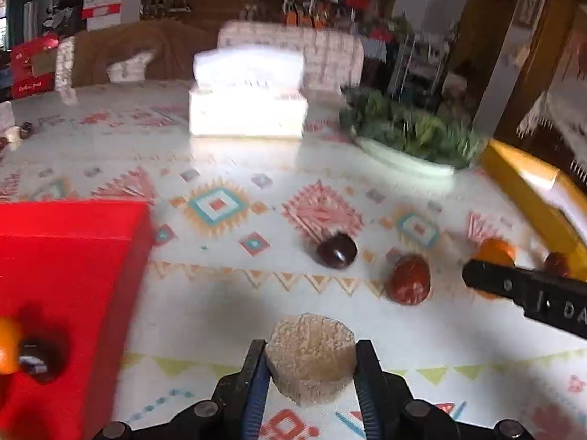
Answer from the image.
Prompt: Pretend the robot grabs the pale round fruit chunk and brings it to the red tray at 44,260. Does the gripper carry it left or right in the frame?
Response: left

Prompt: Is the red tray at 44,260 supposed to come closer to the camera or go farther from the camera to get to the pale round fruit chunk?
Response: closer

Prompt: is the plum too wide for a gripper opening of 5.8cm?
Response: No

